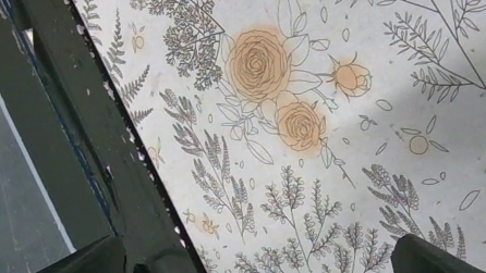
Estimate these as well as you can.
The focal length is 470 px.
Measured against the claw, the floral table cover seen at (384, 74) lies right.
The z-distance from the camera to the floral table cover is 22.8 cm.
